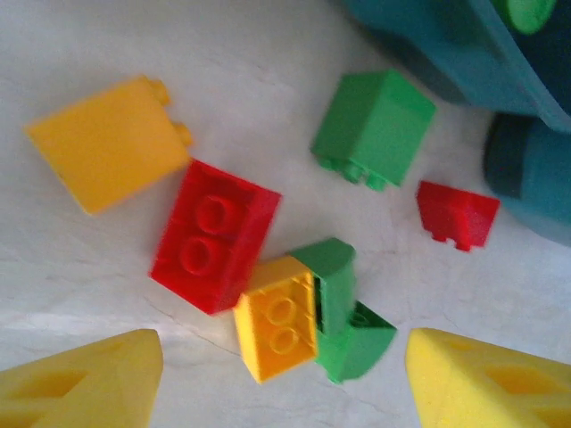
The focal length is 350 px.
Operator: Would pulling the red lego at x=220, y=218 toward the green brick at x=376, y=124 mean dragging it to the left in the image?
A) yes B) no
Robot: B
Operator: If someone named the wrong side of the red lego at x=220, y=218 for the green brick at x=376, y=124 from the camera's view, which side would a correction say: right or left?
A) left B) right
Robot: B
